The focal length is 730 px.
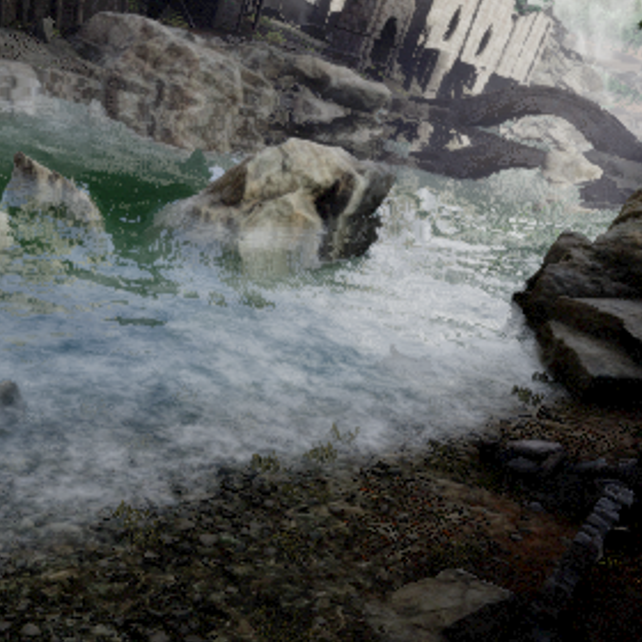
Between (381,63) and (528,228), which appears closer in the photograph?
(528,228)

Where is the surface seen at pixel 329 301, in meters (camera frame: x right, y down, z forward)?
(0.09, -0.43, 19.92)

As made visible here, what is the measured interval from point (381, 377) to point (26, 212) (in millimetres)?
10402

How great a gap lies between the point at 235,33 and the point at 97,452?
177 feet

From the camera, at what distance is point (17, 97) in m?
29.8

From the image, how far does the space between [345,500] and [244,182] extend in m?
12.4

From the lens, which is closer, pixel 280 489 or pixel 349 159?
pixel 280 489

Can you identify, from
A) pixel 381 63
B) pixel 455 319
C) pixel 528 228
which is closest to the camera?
pixel 455 319

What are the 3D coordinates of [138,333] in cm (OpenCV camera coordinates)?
(-374, 25, 1480)

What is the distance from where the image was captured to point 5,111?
2803cm

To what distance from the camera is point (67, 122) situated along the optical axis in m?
30.0

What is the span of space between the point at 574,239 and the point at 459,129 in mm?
41583

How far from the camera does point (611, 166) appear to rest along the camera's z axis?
56.2m

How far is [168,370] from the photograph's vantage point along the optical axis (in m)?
12.9

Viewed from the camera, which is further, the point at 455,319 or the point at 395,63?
the point at 395,63

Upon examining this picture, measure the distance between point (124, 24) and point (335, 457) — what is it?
3268cm

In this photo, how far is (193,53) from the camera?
37.0 m

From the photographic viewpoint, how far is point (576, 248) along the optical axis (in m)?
20.8

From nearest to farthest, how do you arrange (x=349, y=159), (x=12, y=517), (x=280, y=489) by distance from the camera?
(x=12, y=517)
(x=280, y=489)
(x=349, y=159)

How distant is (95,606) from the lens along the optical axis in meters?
5.96

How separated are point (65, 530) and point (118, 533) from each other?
557 mm

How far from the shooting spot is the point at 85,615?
19.1 ft

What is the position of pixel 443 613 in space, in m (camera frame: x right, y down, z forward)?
(1.02, 2.47, 6.24)
